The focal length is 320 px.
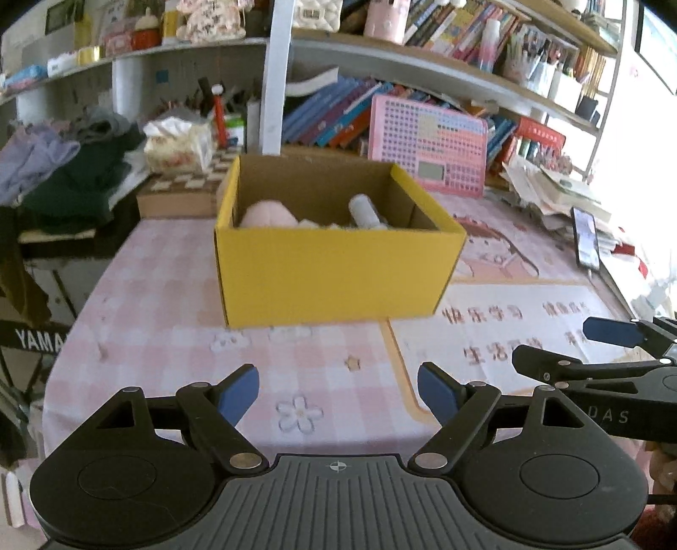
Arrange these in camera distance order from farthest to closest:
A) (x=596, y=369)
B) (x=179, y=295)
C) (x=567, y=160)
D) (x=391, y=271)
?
(x=567, y=160)
(x=179, y=295)
(x=391, y=271)
(x=596, y=369)

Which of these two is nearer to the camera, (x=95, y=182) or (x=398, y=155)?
(x=95, y=182)

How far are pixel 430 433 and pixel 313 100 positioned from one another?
2.333ft

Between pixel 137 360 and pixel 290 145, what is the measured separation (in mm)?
617

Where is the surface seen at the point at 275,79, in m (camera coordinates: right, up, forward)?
(-0.131, 0.430, 0.525)

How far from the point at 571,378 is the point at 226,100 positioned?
32.67 inches

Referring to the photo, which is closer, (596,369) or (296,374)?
(596,369)

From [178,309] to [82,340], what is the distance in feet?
0.409

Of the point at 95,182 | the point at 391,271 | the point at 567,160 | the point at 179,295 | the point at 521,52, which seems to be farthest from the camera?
the point at 567,160

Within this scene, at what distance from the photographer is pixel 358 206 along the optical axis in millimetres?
399

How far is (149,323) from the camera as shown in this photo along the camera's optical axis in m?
0.297

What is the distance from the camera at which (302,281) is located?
0.291 metres

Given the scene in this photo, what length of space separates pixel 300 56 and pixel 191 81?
331mm

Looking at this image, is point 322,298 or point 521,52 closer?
point 322,298

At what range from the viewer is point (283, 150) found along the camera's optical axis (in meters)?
0.672

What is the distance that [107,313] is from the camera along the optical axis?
0.966ft

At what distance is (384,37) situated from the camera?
19.32 inches

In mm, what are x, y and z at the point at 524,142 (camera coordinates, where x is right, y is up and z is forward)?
(588, 475, 797)

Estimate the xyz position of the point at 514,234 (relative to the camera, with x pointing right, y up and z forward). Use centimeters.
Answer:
(38.5, 12.6, 61.2)

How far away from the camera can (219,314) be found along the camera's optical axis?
1.065 ft

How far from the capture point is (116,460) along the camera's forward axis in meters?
0.050

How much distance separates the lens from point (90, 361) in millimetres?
244

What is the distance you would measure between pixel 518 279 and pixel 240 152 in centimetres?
61.0
